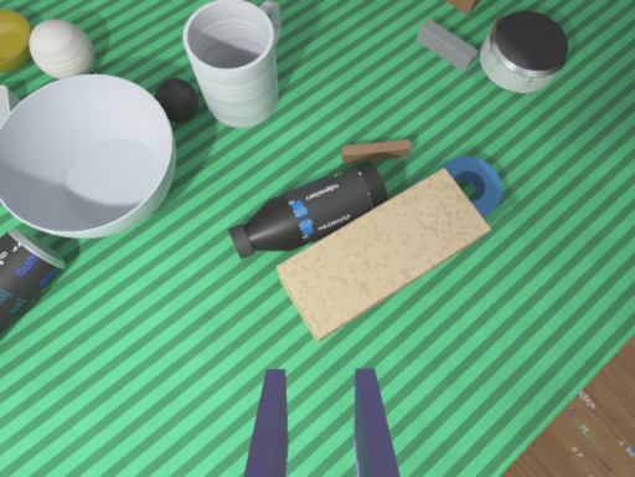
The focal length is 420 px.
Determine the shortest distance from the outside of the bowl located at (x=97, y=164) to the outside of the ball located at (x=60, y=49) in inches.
2.0
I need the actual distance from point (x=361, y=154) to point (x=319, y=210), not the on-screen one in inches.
3.5
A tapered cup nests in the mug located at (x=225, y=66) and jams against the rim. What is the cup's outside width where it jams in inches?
2.8
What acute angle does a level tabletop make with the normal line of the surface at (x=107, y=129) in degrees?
34
